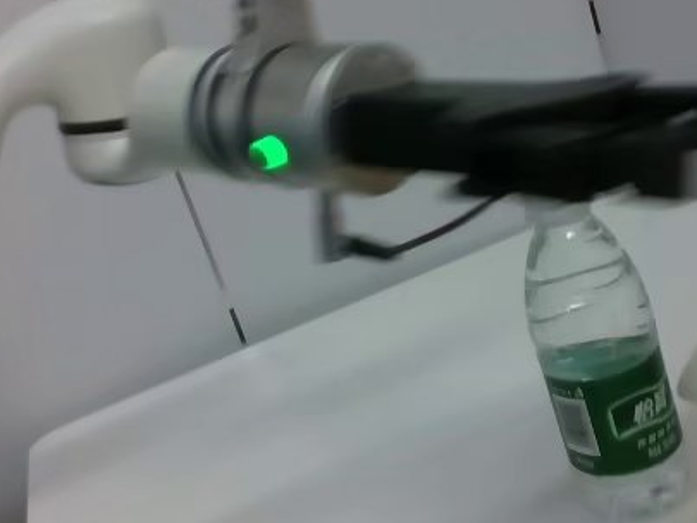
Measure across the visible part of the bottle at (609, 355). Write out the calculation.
Physical span ~ 5.6 cm
Opposite edges: (545, 371), (659, 343)
Apparent span = sqrt((659 - 545)**2 + (371 - 343)**2) = 117 px
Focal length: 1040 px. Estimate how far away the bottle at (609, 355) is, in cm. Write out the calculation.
Depth = focal length * physical span / apparent span = 1040 * 5.6 / 117 = 49.8 cm
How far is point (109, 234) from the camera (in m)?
0.878
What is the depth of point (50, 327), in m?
0.877
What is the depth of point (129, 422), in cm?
82.9
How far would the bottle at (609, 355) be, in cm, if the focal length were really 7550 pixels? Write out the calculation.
Depth = focal length * physical span / apparent span = 7550 * 5.6 / 117 = 361.4 cm
